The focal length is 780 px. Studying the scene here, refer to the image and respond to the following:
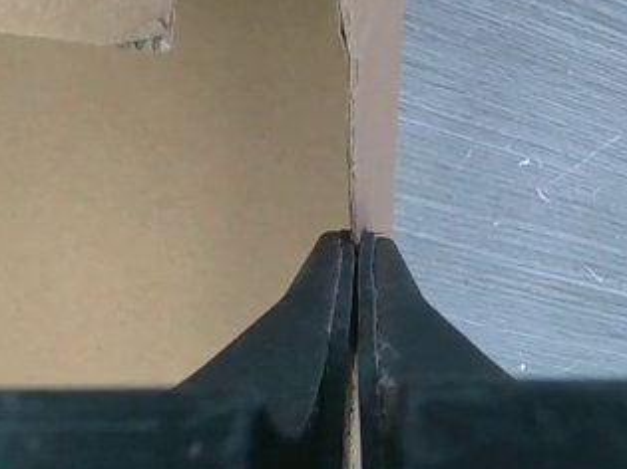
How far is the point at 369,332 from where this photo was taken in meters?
0.098

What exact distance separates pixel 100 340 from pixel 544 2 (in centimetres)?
21.4

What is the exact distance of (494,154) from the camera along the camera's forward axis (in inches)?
12.78

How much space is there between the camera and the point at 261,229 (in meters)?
0.232

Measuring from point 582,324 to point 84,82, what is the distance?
0.242 meters

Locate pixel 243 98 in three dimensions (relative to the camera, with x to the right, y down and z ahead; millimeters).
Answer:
(-20, -39, 222)

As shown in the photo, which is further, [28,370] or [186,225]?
[28,370]

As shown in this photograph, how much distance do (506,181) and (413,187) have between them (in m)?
0.042

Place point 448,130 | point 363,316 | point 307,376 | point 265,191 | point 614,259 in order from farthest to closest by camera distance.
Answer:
point 614,259 > point 448,130 > point 265,191 > point 363,316 > point 307,376

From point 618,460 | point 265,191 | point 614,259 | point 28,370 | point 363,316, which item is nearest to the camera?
point 618,460

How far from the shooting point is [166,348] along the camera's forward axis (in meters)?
0.262

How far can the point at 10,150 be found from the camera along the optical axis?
275mm

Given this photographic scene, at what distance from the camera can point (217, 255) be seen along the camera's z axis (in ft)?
0.799

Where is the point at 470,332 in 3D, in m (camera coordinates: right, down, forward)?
(0.070, 0.043, 0.349)

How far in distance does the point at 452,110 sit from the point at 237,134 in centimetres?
12.1

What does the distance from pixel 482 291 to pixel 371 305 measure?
24.7 cm

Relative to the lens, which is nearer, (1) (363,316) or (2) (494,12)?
(1) (363,316)

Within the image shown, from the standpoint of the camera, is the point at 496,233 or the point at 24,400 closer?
the point at 24,400

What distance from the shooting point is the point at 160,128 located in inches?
9.56

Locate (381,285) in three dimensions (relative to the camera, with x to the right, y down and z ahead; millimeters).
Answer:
(10, 7, 114)

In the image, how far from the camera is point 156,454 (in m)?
0.034

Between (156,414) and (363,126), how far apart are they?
11.0 centimetres

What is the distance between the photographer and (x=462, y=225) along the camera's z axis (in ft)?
1.090
